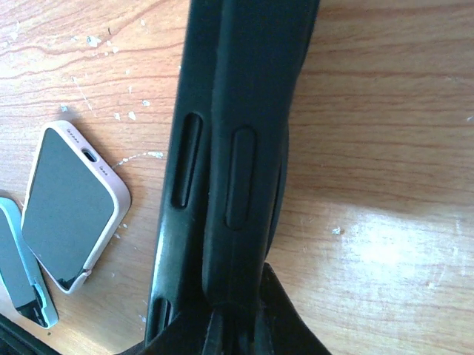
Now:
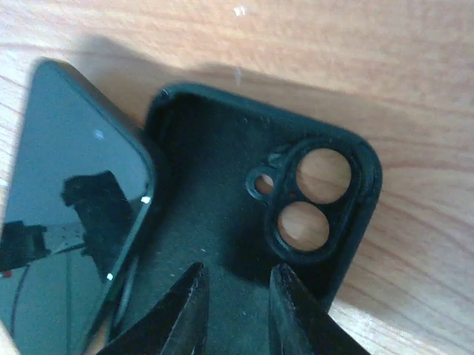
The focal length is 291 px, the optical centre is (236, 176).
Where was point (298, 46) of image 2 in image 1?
out of view
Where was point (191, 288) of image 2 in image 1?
on the gripper
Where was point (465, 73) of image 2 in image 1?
out of view
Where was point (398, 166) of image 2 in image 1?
out of view
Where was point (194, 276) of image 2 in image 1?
on the gripper
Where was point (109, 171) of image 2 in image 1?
moved
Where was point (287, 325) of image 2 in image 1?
on the gripper
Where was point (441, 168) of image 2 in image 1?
out of view
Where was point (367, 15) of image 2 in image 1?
out of view
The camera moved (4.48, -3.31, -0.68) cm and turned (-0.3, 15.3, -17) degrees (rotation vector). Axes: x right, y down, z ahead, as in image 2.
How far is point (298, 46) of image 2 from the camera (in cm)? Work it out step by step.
In image 1: out of view, so can't triangulate
Depth ≈ 8.5 cm
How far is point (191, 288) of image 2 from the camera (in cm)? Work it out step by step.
In image 1: it moves with the camera, so can't triangulate
Depth ≈ 7.4 cm
